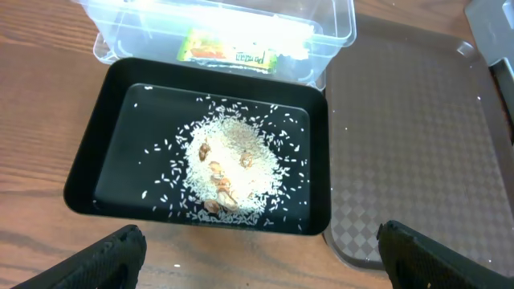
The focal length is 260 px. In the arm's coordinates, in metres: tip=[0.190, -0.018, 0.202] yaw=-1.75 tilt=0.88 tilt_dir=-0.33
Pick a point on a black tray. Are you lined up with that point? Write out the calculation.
Black tray: pixel (115, 172)
Spot straight below the gripper: (221, 249)
Gap right in the picture ≈ -0.126 m
Gap up in the picture ≈ 0.081 m
Picture right, in the arm's axes = (cos(yaw), sin(yaw)) = (cos(-1.75), sin(-1.75)) = (-0.178, -0.984)
Picture up, in the arm's axes = (-sin(yaw), cos(yaw)) = (0.984, -0.178)
Move = gap right × picture right + gap up × picture up = -0.126 × (-0.178, -0.984) + 0.081 × (0.984, -0.178) = (0.102, 0.110) m
New position = tip + move = (0.190, -0.018) + (0.102, 0.110) = (0.292, 0.092) m
Distance to move = √(0.102² + 0.110²) = 0.150 m
Lined up (within 0.02 m)? 0.150 ≥ 0.02, so no
